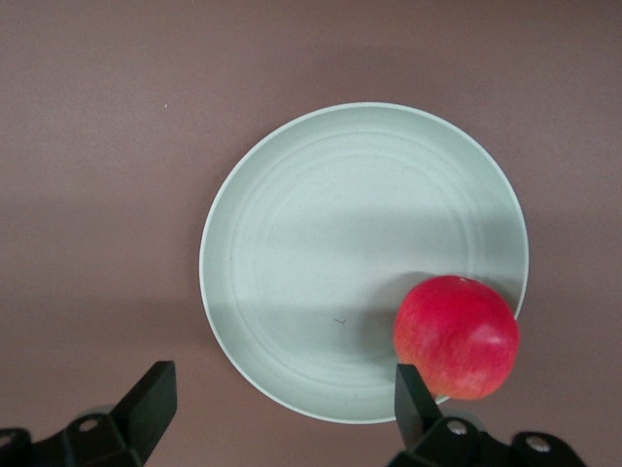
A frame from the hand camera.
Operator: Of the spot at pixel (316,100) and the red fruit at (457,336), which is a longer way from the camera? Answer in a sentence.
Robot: Between the spot at pixel (316,100) and the red fruit at (457,336), the more distant from the lens is the spot at pixel (316,100).
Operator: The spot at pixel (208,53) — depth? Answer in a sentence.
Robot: Looking through the camera, the spot at pixel (208,53) is about 25.6cm away.
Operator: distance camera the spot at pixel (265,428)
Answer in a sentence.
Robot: Relative to the camera, the spot at pixel (265,428) sits at a depth of 29.5cm.
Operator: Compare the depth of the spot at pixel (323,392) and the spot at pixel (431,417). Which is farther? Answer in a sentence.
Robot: Of the pair the spot at pixel (323,392) and the spot at pixel (431,417), the one farther out is the spot at pixel (323,392).
